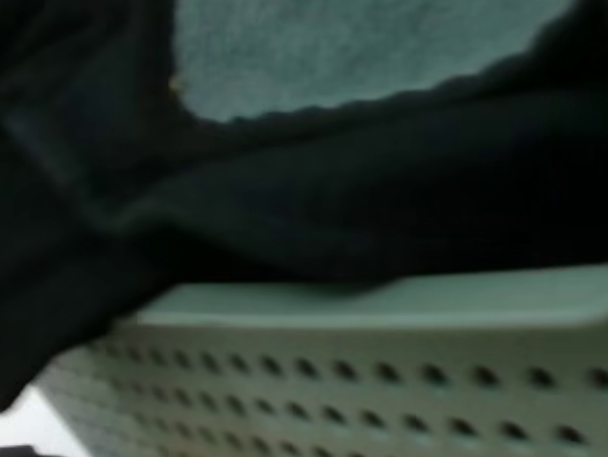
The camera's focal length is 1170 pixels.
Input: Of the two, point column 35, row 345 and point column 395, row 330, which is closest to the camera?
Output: point column 395, row 330
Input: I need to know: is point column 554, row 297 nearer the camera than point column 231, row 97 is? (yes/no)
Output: Yes
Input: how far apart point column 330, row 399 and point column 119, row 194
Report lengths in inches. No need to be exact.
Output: 2
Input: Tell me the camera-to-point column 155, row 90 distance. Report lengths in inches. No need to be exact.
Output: 8
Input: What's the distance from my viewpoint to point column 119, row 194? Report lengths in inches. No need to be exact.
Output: 8
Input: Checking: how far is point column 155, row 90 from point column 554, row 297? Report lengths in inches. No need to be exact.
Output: 4
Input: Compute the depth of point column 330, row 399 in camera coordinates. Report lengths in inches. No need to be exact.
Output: 8
